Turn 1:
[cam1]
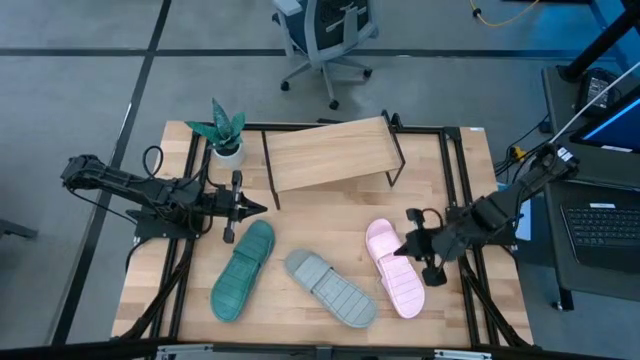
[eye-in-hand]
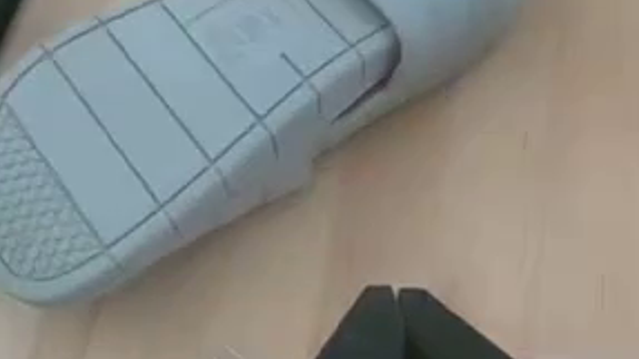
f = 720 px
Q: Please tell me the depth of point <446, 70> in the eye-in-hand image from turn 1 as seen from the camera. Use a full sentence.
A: From the lens, point <446, 70> in the eye-in-hand image from turn 1 is about 34.2 cm away.
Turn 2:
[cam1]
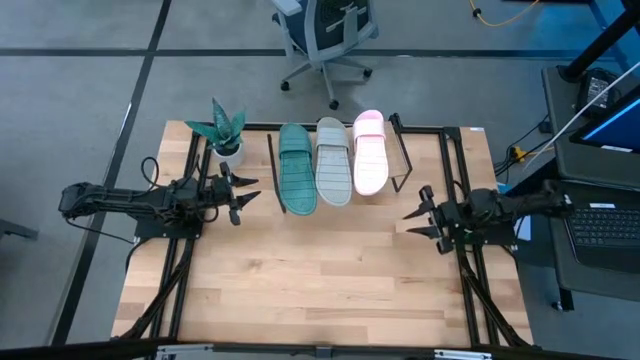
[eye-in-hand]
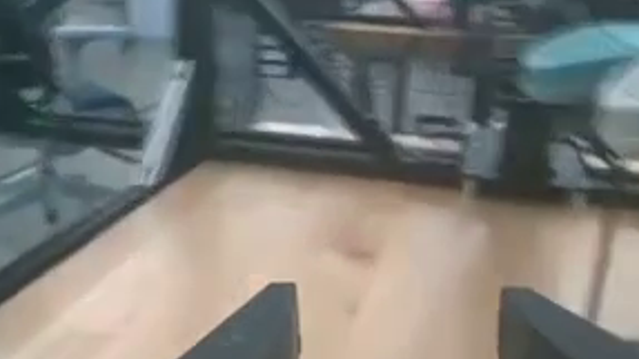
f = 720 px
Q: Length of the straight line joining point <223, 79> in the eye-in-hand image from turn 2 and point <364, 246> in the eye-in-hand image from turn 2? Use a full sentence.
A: From point <223, 79> in the eye-in-hand image from turn 2 to point <364, 246> in the eye-in-hand image from turn 2 it is 30.2 cm.
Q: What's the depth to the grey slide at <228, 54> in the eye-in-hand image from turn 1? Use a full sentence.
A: The grey slide at <228, 54> in the eye-in-hand image from turn 1 is at a depth of 30.5 cm.
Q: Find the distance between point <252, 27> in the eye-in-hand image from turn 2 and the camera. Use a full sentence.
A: The camera depth at point <252, 27> in the eye-in-hand image from turn 2 is 79.9 cm.
